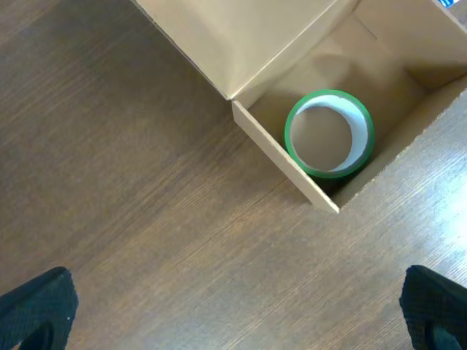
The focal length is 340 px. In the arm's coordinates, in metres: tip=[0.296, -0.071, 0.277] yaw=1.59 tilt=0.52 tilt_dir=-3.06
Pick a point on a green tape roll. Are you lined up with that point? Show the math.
Green tape roll: at (340, 101)
Going straight down, the gripper lands at: (251, 210)
Gap right in the picture ≈ 0.092 m
Gap up in the picture ≈ 0.115 m
Picture right, in the arm's axes = (cos(yaw), sin(yaw)) = (cos(1.59), sin(1.59)) = (-0.019, 1.000)
Picture up, in the arm's axes = (-sin(yaw), cos(yaw)) = (-1.000, -0.019)
Move = gap right * picture right + gap up * picture up = 0.092 * (-0.019, 1.000) + 0.115 * (-1.000, -0.019) = (-0.117, 0.090) m
New position = tip + move = (0.296, -0.071) + (-0.117, 0.090) = (0.179, 0.019) m
Length of the move = sqrt((-0.117)^2 + 0.090^2) = 0.148 m
Lined up (within 0.02 m)? 0.148 >= 0.02, so no
